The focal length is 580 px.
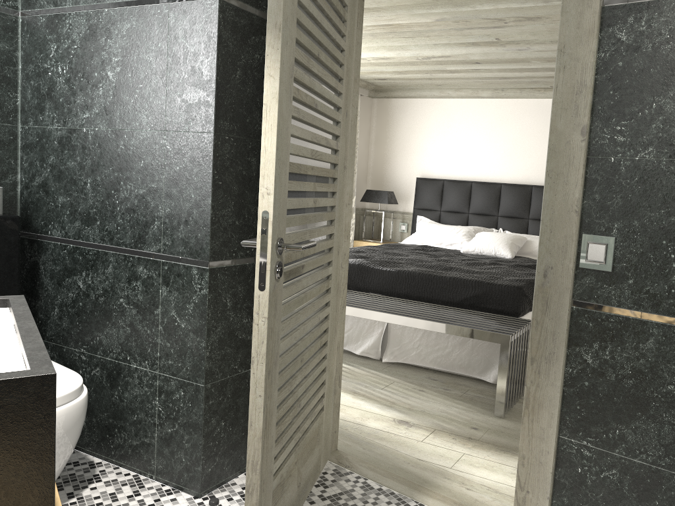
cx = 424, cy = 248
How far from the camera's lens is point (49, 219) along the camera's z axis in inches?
115

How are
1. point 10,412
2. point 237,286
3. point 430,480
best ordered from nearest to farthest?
1. point 10,412
2. point 237,286
3. point 430,480

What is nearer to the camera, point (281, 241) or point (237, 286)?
point (281, 241)

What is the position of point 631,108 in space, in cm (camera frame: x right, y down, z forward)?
(75, -51, 208)

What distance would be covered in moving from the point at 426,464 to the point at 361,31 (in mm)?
2294

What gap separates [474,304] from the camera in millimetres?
4524

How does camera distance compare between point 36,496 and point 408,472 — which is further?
point 408,472

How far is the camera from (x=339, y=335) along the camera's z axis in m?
3.07

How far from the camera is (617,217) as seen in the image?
212 cm

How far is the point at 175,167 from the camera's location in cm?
253

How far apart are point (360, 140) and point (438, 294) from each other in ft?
12.8

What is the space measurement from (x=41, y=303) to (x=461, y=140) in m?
5.49

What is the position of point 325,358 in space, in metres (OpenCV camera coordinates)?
(-0.48, 0.54, 2.83)

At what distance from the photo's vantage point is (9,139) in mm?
2958

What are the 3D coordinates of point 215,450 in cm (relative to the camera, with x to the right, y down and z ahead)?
(-96, 93, 264)

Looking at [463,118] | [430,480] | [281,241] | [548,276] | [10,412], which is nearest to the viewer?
[10,412]

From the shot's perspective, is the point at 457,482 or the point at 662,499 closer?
the point at 662,499

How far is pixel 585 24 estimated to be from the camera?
2.14 m

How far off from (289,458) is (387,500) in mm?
616

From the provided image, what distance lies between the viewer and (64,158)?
2850 millimetres

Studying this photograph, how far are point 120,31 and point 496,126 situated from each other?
17.4ft

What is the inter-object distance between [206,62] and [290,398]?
143 centimetres

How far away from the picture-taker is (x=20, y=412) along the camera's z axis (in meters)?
1.07
